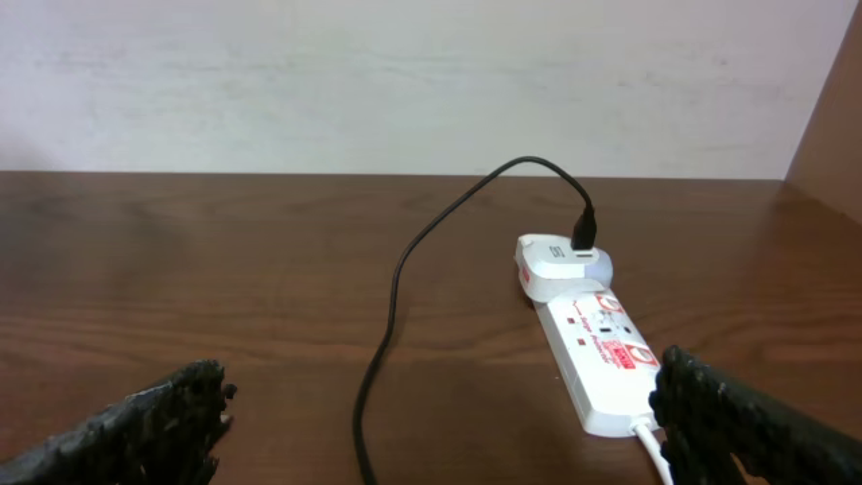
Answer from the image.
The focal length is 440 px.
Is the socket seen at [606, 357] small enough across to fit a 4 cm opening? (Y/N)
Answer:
N
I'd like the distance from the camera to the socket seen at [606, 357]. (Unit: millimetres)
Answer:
290 mm
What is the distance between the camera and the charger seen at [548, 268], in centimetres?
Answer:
34.4 cm
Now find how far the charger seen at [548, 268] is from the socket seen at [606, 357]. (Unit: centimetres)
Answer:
8.1 cm
